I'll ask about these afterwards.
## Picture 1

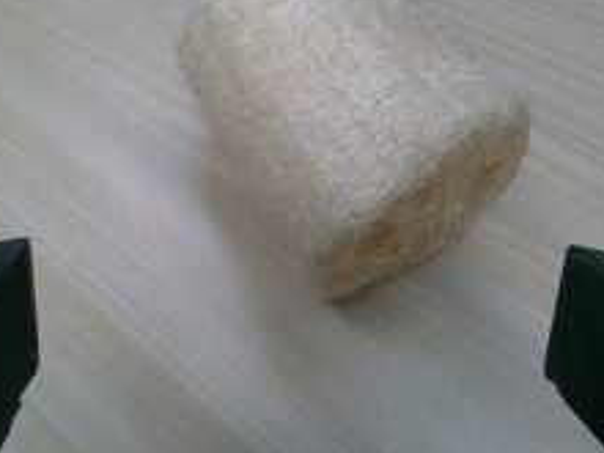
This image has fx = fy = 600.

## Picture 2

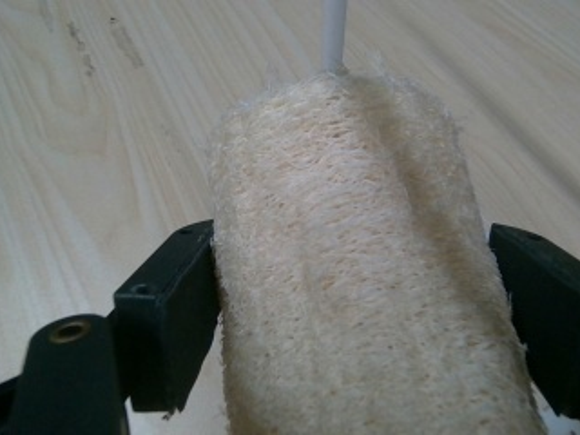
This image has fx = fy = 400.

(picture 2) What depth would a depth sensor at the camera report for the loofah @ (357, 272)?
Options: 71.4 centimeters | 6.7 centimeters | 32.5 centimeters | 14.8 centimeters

6.7 centimeters

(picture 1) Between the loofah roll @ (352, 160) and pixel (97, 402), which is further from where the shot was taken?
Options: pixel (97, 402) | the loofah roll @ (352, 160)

pixel (97, 402)

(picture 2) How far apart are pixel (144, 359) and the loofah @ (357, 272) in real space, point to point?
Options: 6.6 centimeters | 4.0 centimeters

4.0 centimeters

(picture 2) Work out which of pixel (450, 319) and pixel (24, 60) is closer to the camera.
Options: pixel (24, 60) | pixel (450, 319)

pixel (450, 319)

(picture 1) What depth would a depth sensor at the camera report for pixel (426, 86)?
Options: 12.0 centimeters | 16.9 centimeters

12.0 centimeters

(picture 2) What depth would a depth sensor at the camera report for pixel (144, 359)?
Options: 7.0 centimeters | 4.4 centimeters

7.0 centimeters

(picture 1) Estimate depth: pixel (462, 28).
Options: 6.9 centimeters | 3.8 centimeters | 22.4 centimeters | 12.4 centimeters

22.4 centimeters

